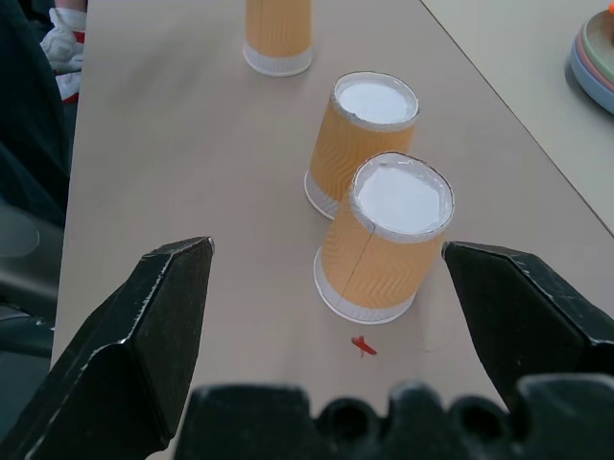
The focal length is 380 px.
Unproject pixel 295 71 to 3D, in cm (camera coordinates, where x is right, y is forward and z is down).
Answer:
(-0.6, 37.1, -15.7)

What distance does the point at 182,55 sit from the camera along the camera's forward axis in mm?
372

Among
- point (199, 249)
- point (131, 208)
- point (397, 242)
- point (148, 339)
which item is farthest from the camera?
point (131, 208)

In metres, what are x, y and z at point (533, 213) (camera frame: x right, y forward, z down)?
(0.189, 0.306, -0.014)

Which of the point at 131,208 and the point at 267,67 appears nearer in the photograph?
the point at 131,208

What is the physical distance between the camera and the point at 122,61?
358mm

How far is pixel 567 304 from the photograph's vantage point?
6.4 cm

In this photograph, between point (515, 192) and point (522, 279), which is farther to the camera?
point (515, 192)

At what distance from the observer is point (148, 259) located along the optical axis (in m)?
0.074

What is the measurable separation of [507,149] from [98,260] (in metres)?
0.351

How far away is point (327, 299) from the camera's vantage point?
24.0 centimetres

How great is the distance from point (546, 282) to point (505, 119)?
0.362 meters

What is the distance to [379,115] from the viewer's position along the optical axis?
0.231 m

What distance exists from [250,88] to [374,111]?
0.543 ft

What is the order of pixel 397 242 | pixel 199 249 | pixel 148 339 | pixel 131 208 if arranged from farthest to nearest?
1. pixel 131 208
2. pixel 397 242
3. pixel 199 249
4. pixel 148 339

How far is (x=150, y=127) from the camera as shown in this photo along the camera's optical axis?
31.3 centimetres

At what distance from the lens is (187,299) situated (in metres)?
0.080

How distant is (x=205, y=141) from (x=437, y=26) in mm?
345

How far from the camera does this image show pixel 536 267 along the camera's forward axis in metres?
0.072

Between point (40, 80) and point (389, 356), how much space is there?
2.834ft

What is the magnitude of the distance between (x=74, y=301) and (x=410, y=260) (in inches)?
7.79

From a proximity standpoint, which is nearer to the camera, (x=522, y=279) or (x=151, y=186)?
(x=522, y=279)

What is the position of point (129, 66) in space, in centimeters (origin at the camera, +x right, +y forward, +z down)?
(-16.4, 35.4, -15.5)
